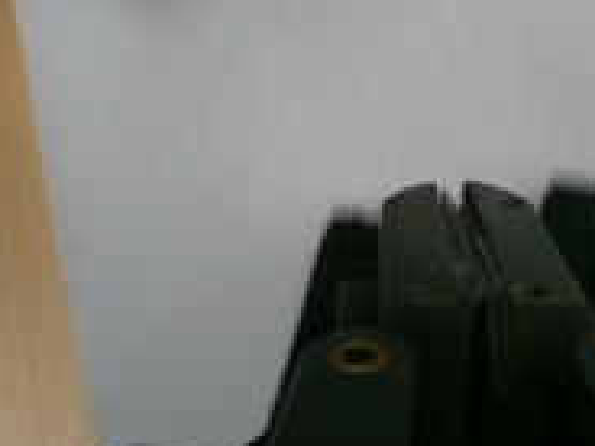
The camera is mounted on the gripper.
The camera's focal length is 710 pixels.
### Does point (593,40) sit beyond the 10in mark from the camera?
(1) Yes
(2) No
(2) No

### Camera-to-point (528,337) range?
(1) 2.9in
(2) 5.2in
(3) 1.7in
(1) 2.9in

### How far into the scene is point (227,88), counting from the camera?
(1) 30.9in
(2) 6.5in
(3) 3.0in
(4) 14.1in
(2) 6.5in

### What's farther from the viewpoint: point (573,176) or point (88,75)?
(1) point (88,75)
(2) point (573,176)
(1) point (88,75)

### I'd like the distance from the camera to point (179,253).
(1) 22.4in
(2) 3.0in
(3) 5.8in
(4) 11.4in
(3) 5.8in

